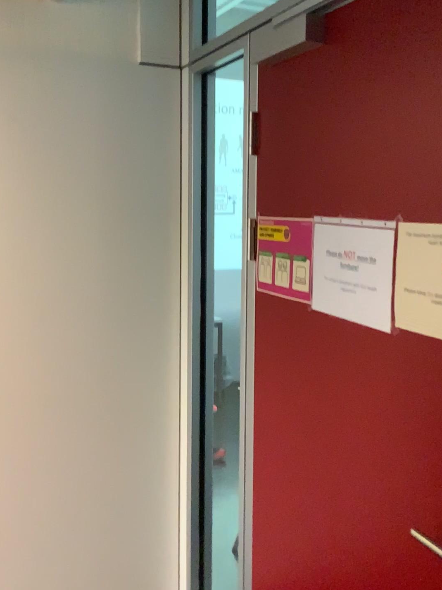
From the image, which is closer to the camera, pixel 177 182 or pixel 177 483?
pixel 177 182

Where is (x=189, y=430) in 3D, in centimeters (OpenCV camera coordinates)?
(-11, 49, 243)

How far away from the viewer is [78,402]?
7.68 ft

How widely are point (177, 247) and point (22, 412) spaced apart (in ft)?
2.53

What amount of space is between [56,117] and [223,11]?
0.78m

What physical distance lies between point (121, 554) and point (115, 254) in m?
1.10

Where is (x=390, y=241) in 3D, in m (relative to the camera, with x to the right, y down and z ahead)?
(0.34, -0.11, 1.32)

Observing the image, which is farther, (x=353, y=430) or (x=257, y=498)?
(x=257, y=498)

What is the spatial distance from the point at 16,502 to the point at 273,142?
1.48 metres

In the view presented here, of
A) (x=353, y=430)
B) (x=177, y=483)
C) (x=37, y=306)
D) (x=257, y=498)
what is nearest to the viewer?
(x=353, y=430)

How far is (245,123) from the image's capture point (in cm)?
188

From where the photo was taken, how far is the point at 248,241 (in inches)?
75.9

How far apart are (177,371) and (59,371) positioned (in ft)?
1.39

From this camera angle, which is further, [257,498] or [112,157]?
[112,157]

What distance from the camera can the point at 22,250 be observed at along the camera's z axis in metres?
2.19

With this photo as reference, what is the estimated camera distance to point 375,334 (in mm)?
1383

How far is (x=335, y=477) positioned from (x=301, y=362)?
29 cm

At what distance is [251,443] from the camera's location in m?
1.98

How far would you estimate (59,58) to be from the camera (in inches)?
85.4

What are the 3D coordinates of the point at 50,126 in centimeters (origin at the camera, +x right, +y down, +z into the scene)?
(-57, -56, 218)

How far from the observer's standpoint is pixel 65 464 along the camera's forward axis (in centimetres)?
235

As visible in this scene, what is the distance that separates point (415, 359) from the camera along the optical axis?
1270 mm

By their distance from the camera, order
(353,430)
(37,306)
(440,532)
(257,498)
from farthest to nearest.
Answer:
1. (37,306)
2. (257,498)
3. (353,430)
4. (440,532)
